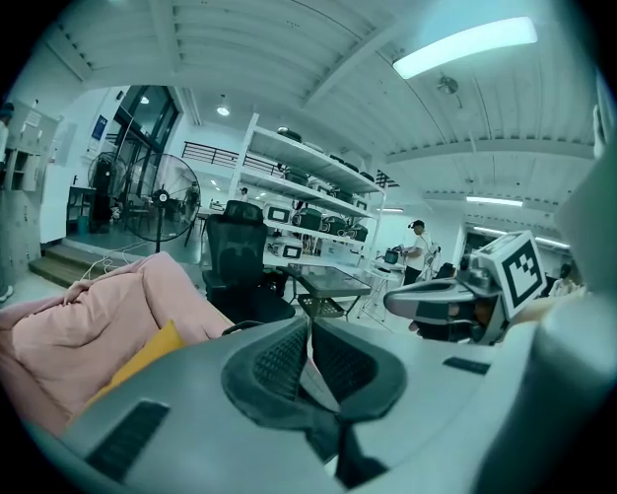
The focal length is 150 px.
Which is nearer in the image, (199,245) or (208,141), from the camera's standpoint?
(199,245)

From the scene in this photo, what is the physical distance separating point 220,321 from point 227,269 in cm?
68.7

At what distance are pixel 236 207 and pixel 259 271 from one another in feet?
1.878

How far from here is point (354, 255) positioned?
7.158 ft

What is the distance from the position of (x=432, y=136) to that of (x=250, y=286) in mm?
3183

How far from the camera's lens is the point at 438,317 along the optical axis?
0.402ft

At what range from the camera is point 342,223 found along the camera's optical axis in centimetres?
196.2

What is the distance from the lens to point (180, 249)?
2.109 metres

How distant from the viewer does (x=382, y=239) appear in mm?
5349

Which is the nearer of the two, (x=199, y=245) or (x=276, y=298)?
(x=276, y=298)

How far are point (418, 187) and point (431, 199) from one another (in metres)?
0.557

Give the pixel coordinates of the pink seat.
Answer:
[82, 323]

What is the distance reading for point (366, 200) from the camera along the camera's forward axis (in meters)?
2.136

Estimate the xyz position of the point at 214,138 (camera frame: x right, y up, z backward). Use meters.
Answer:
(-4.426, 5.075, -5.342)

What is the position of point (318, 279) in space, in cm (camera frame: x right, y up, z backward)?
(8.8, -27.7, -124.7)

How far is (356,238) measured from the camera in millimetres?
2054

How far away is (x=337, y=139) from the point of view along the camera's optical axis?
2.209 meters

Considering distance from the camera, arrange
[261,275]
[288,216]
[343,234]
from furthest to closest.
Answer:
[343,234], [288,216], [261,275]
